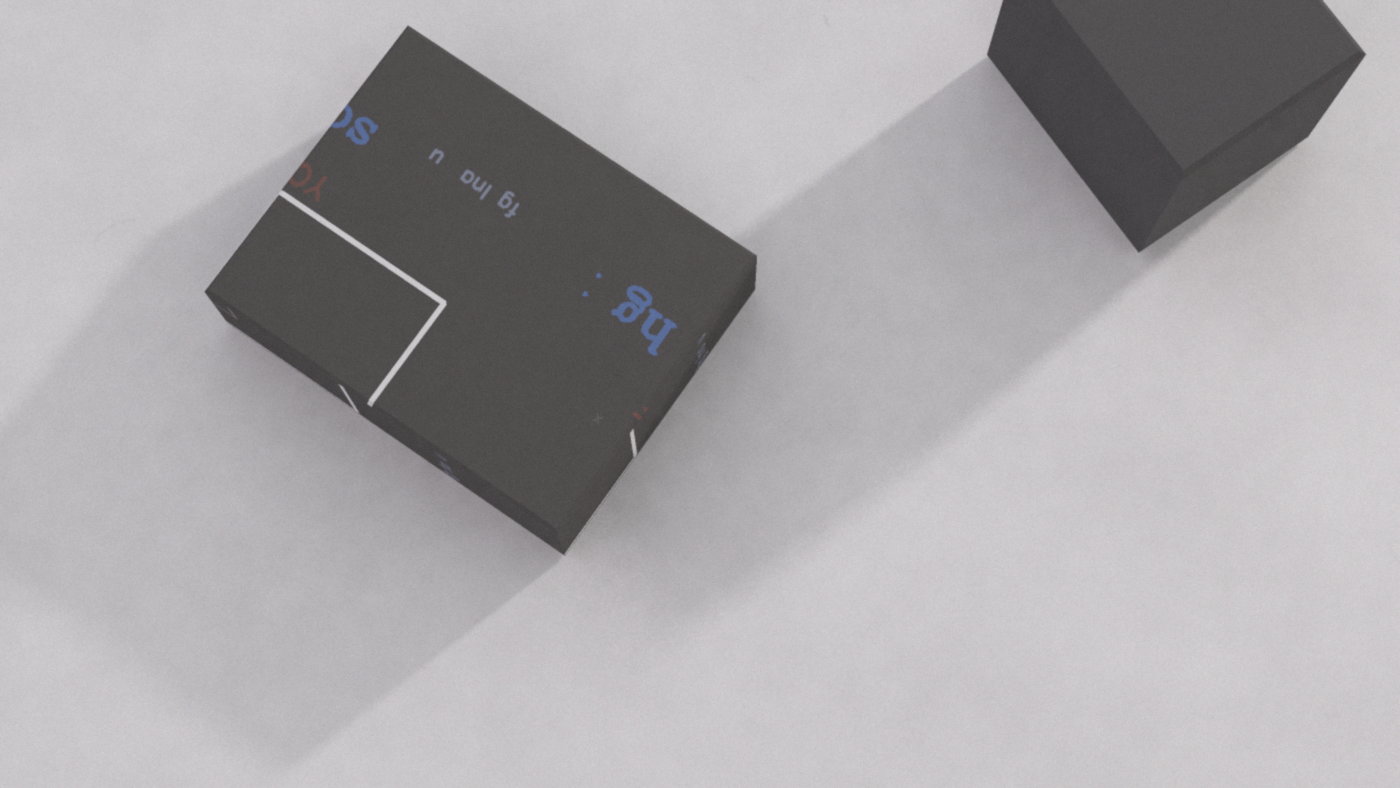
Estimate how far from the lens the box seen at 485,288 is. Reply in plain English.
The camera is 0.493 meters from the box seen at 485,288.
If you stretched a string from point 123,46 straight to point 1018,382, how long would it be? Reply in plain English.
roughly 0.208 meters
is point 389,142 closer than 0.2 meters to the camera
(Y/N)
N
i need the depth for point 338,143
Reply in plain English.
That's 0.500 meters.
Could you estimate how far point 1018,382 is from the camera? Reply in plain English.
About 0.515 meters.
